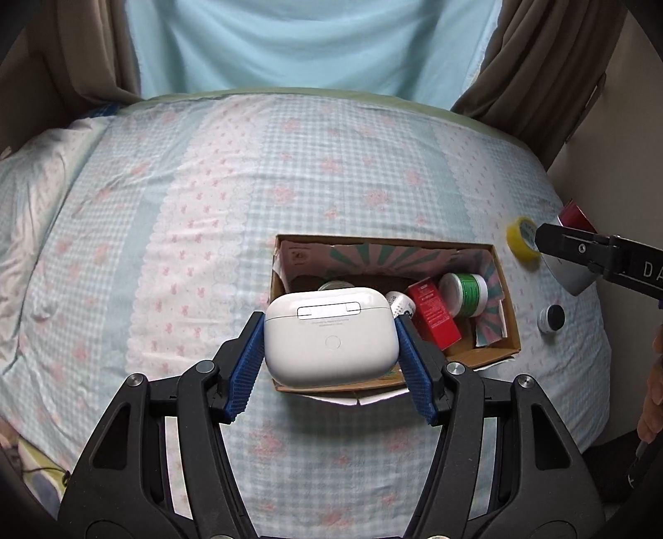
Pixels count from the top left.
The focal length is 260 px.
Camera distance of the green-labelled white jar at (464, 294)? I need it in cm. 32.2 centimeters
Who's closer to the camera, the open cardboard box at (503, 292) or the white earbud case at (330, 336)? The white earbud case
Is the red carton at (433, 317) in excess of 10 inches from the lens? Yep
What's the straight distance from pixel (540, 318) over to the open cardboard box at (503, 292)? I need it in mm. 211 millimeters
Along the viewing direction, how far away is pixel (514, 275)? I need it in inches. 16.9 inches
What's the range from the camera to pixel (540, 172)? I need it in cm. 62.6 centimeters
